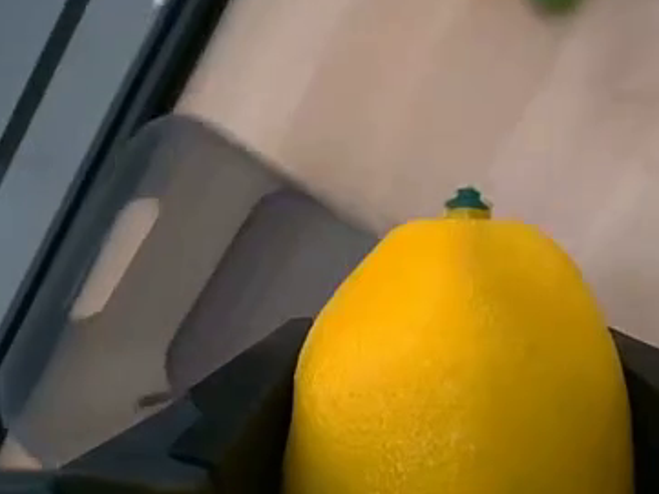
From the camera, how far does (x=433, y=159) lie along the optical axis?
0.26 meters

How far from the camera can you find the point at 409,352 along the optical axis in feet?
0.23

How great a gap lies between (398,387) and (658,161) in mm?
199

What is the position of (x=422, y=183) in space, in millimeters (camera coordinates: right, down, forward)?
(41, -28, 256)

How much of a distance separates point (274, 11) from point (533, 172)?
152 mm

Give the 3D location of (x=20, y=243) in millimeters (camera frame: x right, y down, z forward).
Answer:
(-810, -9, 1636)

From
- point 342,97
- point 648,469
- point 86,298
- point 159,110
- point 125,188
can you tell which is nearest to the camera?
point 648,469

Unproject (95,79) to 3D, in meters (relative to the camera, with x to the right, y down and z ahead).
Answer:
(-0.600, -0.435, 1.591)

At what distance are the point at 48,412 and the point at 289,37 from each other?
0.20 m

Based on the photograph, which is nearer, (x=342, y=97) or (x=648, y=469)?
(x=648, y=469)

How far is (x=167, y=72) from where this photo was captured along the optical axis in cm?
30.2

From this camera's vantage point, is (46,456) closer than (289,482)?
No

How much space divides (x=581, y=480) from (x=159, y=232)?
21.4 cm

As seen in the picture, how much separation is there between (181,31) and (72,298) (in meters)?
0.14

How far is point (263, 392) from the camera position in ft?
0.25

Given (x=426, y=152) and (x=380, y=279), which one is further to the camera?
(x=426, y=152)

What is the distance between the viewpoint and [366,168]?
267mm

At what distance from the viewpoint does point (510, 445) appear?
0.06 meters

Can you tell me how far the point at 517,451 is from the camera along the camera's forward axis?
0.208 ft

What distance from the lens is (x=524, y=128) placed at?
24.1 centimetres

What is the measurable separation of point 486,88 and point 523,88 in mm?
15

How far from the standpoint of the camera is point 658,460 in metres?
0.07

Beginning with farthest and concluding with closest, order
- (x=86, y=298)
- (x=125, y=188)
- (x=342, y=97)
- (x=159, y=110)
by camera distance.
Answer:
1. (x=159, y=110)
2. (x=342, y=97)
3. (x=86, y=298)
4. (x=125, y=188)
